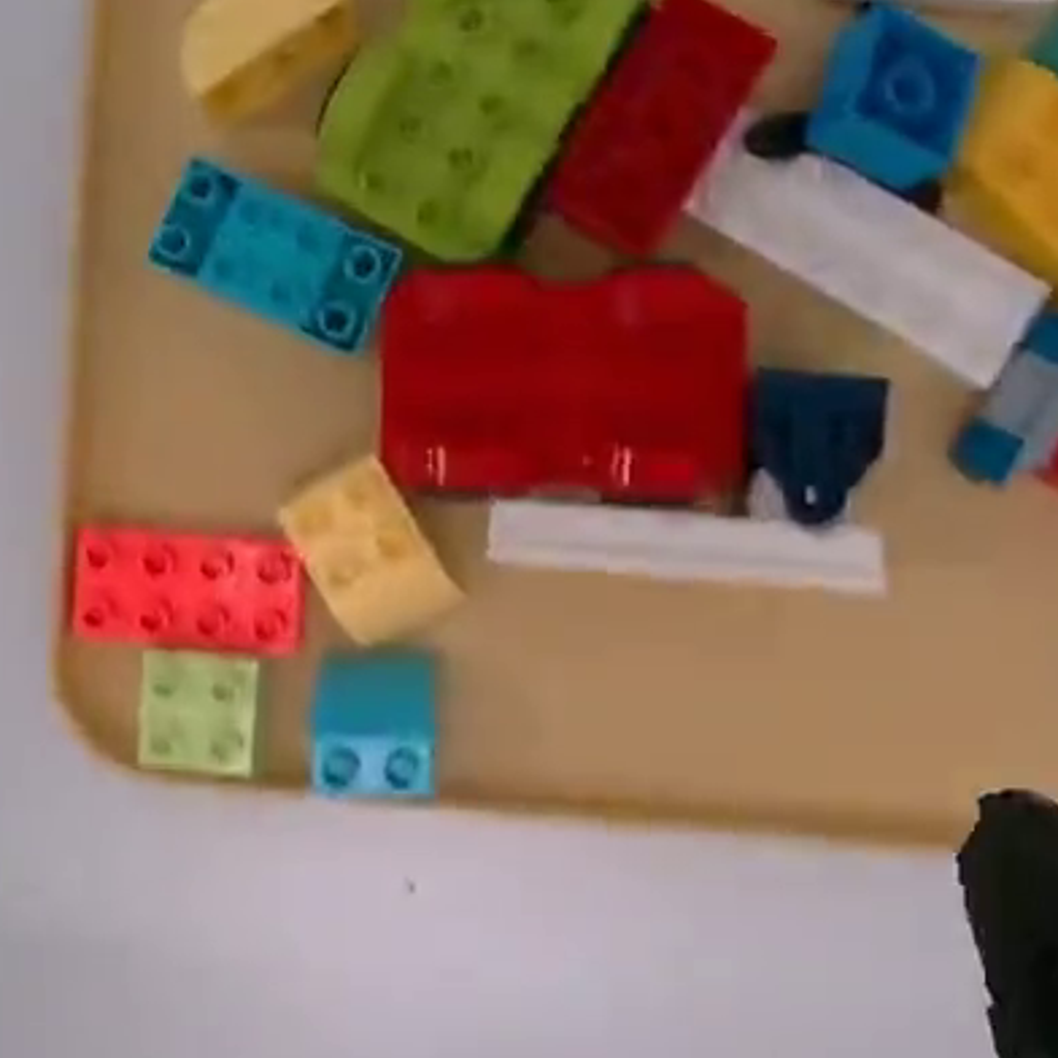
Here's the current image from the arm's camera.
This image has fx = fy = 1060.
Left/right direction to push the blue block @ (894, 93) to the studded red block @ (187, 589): left.
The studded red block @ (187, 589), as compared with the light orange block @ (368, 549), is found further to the left in the image.
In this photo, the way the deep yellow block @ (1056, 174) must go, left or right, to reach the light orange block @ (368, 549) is left.
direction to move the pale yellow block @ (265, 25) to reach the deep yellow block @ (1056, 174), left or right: right
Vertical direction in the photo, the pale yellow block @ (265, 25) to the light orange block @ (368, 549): down.
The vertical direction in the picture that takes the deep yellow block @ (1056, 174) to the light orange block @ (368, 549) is down.
